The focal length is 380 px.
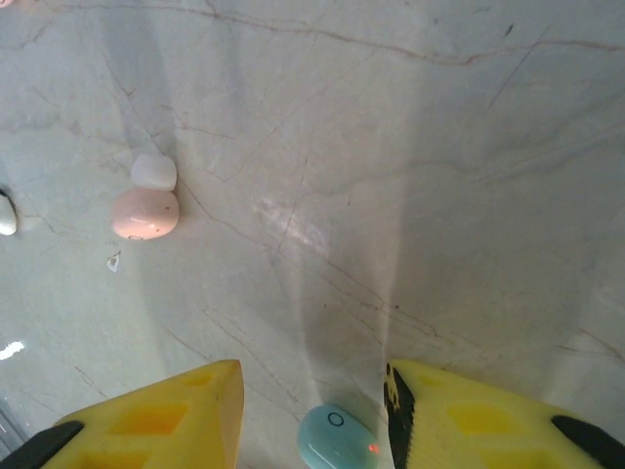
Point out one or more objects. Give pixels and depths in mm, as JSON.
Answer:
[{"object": "table", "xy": [439, 147], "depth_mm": 74}]

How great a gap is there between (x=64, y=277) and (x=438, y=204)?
15.4 centimetres

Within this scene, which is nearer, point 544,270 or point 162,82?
point 544,270

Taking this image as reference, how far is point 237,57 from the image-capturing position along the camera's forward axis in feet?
0.299

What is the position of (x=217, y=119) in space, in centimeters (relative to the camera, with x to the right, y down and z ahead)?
(-2.3, -3.0, 9.9)

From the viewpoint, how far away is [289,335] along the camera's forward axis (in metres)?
0.105

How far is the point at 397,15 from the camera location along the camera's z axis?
0.072 m

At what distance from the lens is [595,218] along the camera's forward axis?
6.5cm

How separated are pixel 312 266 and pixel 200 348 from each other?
2.20 inches

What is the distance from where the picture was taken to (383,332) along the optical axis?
90 millimetres

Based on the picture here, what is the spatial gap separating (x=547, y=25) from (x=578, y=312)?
0.050m

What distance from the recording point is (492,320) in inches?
3.04

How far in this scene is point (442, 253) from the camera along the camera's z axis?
0.079 metres

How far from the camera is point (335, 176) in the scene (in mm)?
87

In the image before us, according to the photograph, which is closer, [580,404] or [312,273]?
[580,404]

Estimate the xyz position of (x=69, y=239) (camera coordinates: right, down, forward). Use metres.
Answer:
(-0.094, 0.002, 0.150)

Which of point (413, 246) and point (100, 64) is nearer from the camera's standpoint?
point (413, 246)

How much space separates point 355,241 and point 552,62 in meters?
0.049
